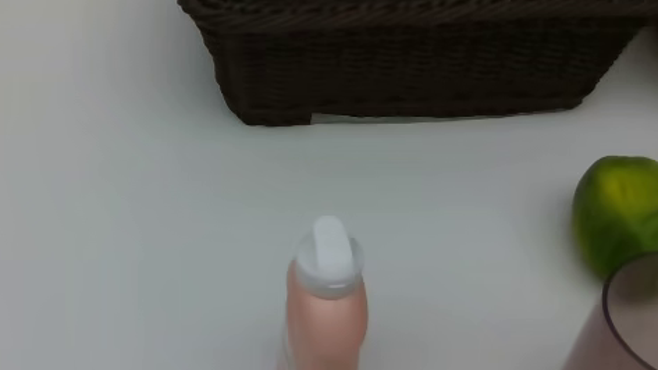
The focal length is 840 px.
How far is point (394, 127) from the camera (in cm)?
54.2
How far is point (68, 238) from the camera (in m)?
0.477
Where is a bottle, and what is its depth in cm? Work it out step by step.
Pixel: (324, 331)
Edges: (286, 324), (365, 332)
Size in pixels = √((365 - 286)² + (332 - 324)²) = 79 px
Actual size ≈ 3.4 cm
Depth = focal length × actual size / size in pixels = 840 × 3.4 / 79 = 36.2 cm
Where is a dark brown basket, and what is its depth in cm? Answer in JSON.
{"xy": [356, 9], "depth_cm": 45.2}
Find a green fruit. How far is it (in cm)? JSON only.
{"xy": [630, 202], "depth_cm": 43.6}
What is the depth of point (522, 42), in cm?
48.2
